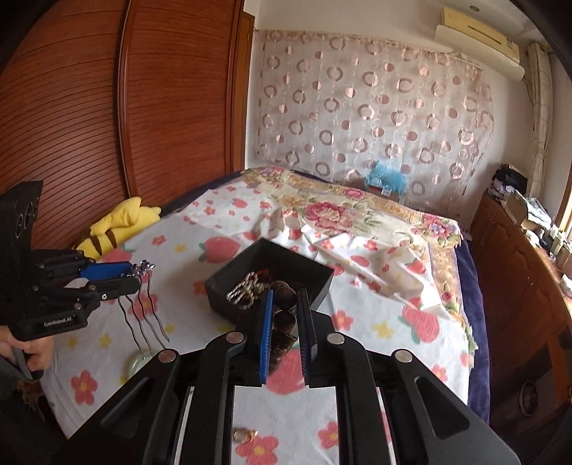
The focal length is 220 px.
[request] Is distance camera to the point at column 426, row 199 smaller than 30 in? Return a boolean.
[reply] false
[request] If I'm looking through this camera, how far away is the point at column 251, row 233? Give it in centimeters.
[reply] 90.4 cm
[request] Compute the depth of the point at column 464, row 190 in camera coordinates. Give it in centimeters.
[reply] 145.7 cm
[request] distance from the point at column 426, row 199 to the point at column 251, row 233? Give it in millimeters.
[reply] 1667 mm
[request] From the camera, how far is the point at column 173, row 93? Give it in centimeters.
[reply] 76.3 cm
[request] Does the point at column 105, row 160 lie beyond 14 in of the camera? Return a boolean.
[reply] true
